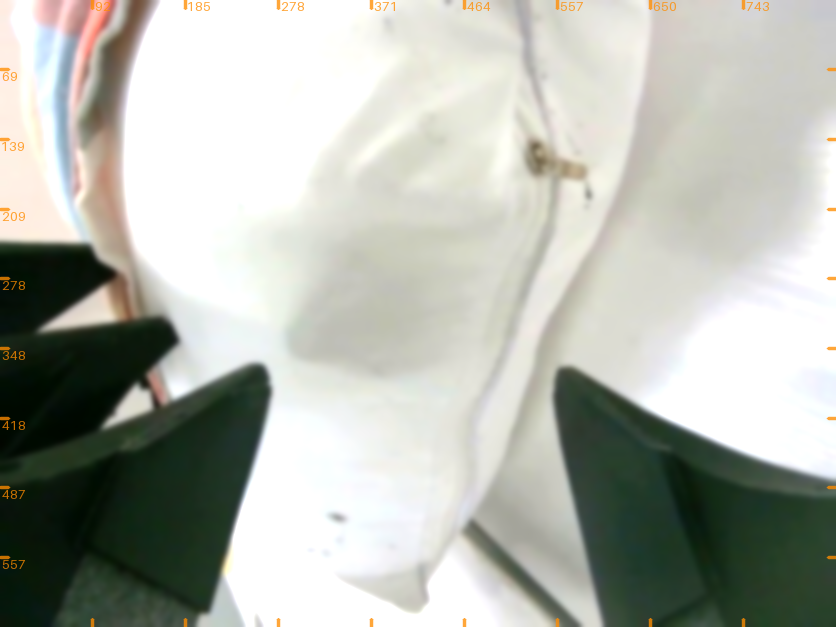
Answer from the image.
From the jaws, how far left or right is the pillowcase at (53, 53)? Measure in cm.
left by 13.3
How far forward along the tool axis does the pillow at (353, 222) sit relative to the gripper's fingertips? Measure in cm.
2.7
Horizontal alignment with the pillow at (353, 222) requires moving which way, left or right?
left
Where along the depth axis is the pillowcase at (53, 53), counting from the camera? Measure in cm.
18.6
